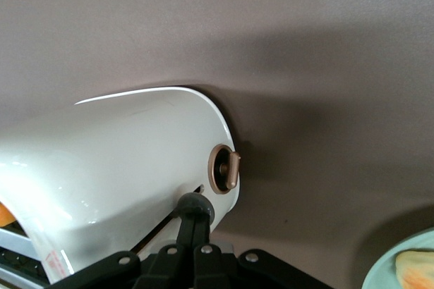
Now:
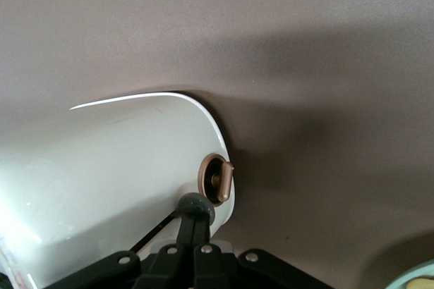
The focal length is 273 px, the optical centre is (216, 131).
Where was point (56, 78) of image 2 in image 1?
[58, 74]
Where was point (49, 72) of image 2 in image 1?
[51, 69]
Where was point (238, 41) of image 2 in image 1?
[239, 36]
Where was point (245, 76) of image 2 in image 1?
[246, 69]
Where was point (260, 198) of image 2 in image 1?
[260, 184]
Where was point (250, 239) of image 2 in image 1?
[251, 223]
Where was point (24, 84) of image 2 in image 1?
[25, 81]
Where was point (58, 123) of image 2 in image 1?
[74, 113]
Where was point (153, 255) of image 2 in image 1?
on the gripper
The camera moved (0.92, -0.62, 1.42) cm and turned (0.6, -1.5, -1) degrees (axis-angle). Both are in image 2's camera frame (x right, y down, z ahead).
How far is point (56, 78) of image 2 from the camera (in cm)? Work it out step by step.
Match in image 1: (58, 74)
Lens distortion: small
With the camera's turn undone = (58, 74) rotated by (-0.6, 1.5, 1) degrees = (69, 75)
Shift in x = 69 - 56 = 13 px
Pixels from centre = 69 - 216 = -147 px
Depth = (focal length × move right - pixels from centre × move ahead) / shift = (273 × 0.92 - (-147) × 1.42) / 13 = (251.16 - (-208.74)) / 13 = 459.9 / 13 = 35.4 cm
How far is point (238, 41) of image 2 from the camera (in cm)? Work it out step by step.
Match in image 1: (239, 36)
Lens distortion: small
With the camera's turn undone = (239, 36) rotated by (-0.6, 1.5, 1) degrees = (248, 39)
Shift in x = 248 - 238 = 10 px
Pixels from centre = 248 - 216 = 32 px
Depth = (focal length × move right - pixels from centre × move ahead) / shift = (273 × 0.92 - 32 × 1.42) / 10 = (251.16 - 45.44) / 10 = 205.72 / 10 = 20.6 cm
